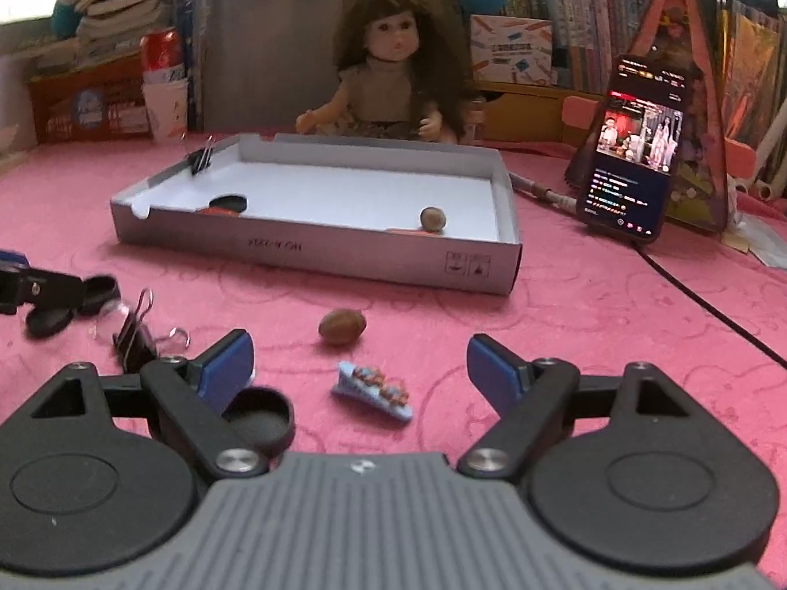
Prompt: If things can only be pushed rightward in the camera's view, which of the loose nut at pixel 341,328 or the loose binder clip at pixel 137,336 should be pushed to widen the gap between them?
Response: The loose nut

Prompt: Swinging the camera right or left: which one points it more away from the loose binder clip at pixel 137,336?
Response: Right

